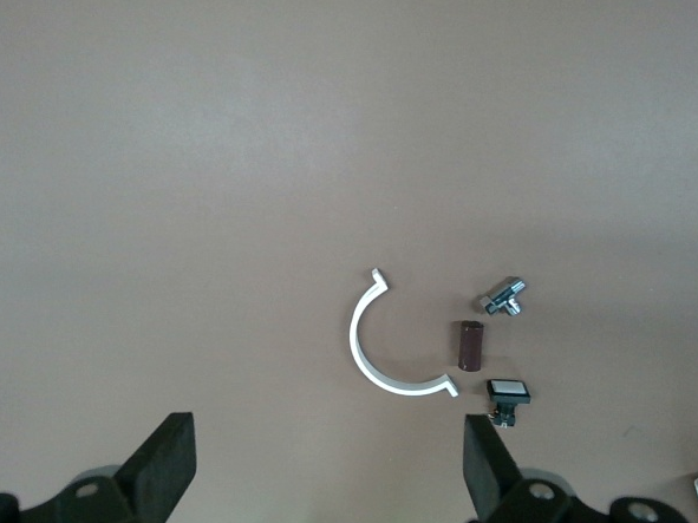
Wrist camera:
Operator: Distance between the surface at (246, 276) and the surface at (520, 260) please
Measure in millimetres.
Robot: 360 millimetres.
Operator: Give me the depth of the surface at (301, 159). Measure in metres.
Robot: 0.585 metres.
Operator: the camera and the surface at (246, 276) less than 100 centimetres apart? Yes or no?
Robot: Yes.
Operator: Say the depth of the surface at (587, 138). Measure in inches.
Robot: 21.7 inches.
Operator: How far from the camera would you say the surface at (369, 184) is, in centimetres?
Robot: 58.3 centimetres.
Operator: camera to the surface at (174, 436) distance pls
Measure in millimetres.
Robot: 136 millimetres.
